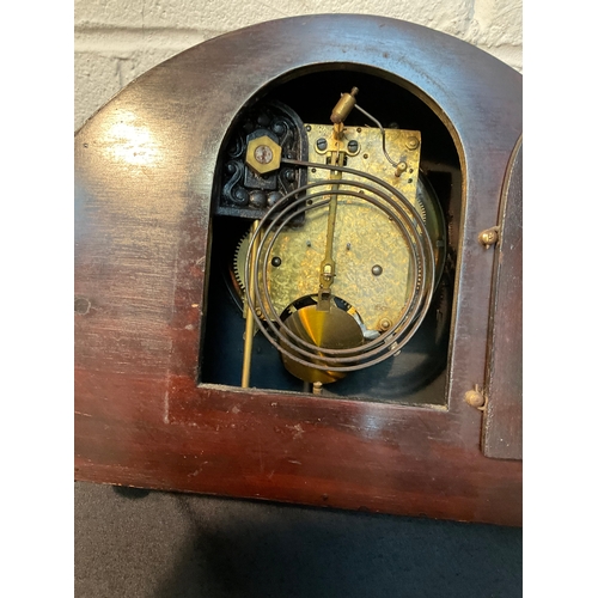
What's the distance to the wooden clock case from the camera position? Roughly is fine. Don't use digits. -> Thirty-five centimetres.
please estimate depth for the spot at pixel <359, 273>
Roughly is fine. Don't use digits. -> Thirty-nine centimetres.
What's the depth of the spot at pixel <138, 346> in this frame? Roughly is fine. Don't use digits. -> Thirty-five centimetres.
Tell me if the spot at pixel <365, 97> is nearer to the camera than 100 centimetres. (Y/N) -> Y.
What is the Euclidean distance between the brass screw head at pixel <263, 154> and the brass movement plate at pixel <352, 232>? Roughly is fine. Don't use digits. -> Six centimetres.
